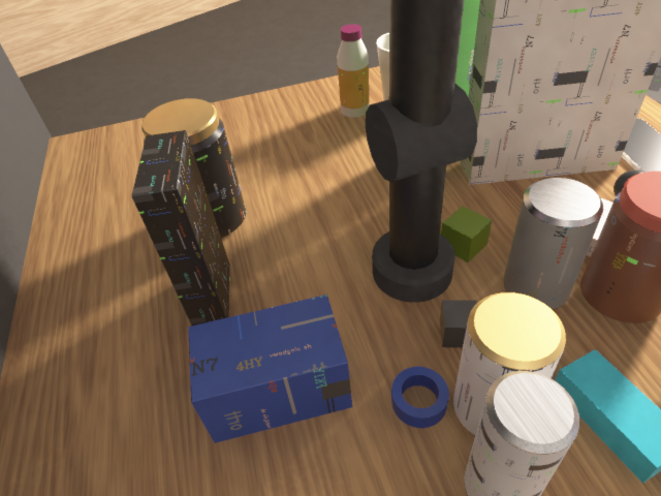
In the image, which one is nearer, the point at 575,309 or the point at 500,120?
the point at 575,309

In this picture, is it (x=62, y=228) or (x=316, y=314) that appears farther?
(x=62, y=228)

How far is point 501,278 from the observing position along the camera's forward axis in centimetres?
54.4

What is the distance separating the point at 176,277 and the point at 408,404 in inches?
9.39

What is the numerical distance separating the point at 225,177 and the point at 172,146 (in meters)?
0.132

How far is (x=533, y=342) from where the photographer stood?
0.346 m

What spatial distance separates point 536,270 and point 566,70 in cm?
23.8

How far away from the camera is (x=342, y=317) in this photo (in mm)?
524

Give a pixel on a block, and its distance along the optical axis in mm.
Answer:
(623, 415), 398 mm

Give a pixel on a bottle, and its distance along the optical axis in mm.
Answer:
(353, 72), 744 mm

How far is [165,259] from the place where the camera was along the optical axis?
17.79 inches

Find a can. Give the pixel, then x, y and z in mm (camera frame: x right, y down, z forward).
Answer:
(521, 436), at (109, 108, 289)

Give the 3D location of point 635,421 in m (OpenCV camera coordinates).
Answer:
(0.237, 0.135, 0.395)

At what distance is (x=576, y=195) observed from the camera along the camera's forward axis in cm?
44.6

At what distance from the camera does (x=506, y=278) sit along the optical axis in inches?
20.44

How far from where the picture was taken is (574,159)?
0.639 metres

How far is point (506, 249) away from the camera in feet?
1.880

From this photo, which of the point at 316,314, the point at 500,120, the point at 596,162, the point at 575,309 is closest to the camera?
the point at 316,314

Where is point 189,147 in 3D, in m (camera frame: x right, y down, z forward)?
(-0.131, -0.093, 0.467)

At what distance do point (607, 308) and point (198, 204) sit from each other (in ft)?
1.317
